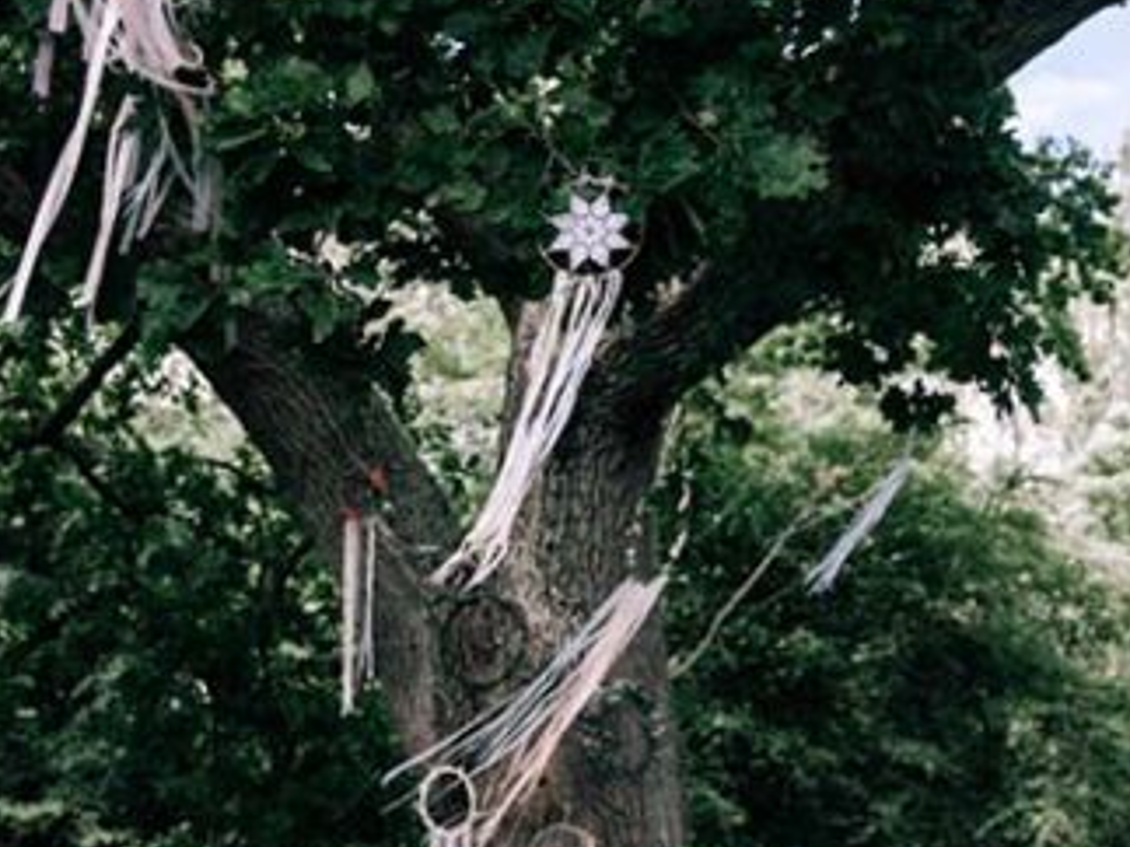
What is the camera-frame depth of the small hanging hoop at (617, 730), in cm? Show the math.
Opposite edges: (617, 680), (617, 767)
Real size parallel to the image plane ≈ 29.9 cm
Size in the image = 767 − 680 = 87 px
Focal length ≈ 1990 px
Depth = focal length × real size ÷ size in the image = 1990 × 29.9 ÷ 87 = 683.9 cm
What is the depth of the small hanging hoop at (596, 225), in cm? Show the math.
Opposite edges: (586, 176), (586, 274)
Real size parallel to the image plane ≈ 22.6 cm
Size in the image = 274 − 176 = 98 px
Depth = focal length × real size ÷ size in the image = 1990 × 22.6 ÷ 98 = 458.9 cm
